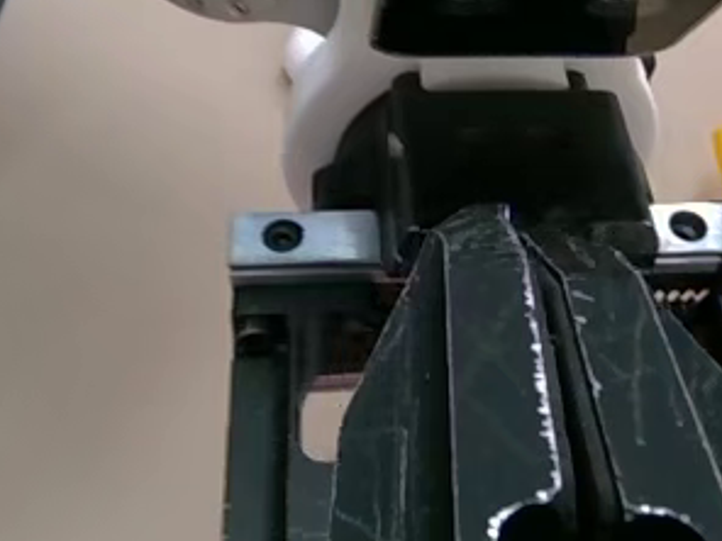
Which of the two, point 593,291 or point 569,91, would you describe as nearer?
point 593,291

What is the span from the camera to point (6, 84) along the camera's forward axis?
33.3 centimetres

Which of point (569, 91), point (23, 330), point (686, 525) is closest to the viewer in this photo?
point (686, 525)

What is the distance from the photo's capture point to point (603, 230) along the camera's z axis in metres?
0.127

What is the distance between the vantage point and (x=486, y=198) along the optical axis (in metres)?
0.128

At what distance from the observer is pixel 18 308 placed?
0.959 ft

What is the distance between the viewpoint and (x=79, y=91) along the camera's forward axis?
0.340 meters

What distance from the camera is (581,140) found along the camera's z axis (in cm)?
13.2

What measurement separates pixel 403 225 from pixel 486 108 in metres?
0.021

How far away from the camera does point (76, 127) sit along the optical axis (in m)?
0.332

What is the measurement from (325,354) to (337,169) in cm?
3.2

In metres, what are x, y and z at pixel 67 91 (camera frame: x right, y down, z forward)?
(-0.101, -0.063, 0.339)

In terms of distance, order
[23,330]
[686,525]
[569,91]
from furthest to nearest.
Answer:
1. [23,330]
2. [569,91]
3. [686,525]

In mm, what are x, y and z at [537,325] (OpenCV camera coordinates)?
(13, 4, 71)

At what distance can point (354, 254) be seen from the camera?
13.5cm

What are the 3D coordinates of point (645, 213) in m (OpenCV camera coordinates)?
(0.039, -0.008, 0.129)

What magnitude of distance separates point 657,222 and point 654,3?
0.128 feet

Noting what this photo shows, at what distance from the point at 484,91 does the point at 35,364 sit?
0.192 metres

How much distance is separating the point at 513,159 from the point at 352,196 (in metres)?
0.031

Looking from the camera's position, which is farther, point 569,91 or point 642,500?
point 569,91

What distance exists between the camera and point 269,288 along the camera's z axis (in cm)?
13.6
